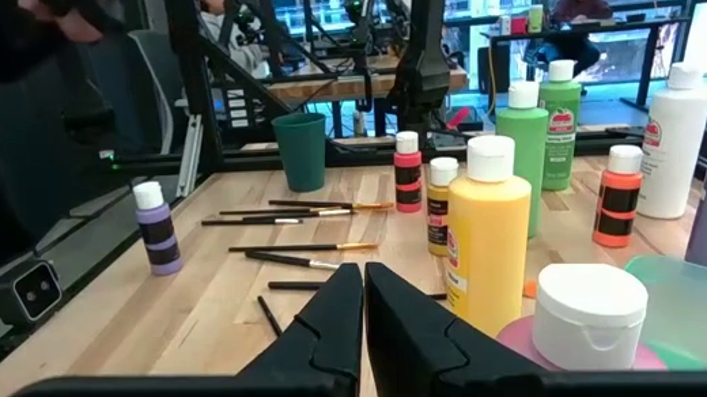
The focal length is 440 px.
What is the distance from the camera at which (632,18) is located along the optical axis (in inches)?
146.52

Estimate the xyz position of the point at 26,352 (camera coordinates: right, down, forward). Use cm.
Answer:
(-28.4, 13.4, 36.2)

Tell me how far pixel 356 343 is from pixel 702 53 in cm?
486.4

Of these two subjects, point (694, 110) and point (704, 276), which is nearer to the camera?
point (704, 276)

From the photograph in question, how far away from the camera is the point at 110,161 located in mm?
834

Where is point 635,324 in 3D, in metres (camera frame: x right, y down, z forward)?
(0.075, 0.033, 0.120)

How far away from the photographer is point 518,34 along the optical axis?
373.7 centimetres

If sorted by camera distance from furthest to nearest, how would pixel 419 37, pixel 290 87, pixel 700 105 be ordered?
pixel 290 87 → pixel 419 37 → pixel 700 105

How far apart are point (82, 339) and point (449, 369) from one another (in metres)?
0.415

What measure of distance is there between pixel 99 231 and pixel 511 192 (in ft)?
1.816

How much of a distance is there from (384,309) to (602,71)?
14.541 ft

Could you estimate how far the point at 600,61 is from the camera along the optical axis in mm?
3824

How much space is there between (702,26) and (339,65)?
346.0 centimetres

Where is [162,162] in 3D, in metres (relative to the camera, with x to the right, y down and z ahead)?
(-0.363, -0.069, 0.824)

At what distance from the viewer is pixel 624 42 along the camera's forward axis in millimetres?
3765

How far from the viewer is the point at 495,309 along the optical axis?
29.2 cm

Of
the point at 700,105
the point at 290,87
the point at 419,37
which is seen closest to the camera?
the point at 700,105

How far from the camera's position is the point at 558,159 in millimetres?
592

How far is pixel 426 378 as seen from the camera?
63mm

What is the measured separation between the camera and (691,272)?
0.290 metres

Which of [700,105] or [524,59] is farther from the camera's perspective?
[524,59]

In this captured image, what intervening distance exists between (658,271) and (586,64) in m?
4.109

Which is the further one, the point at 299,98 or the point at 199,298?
the point at 299,98
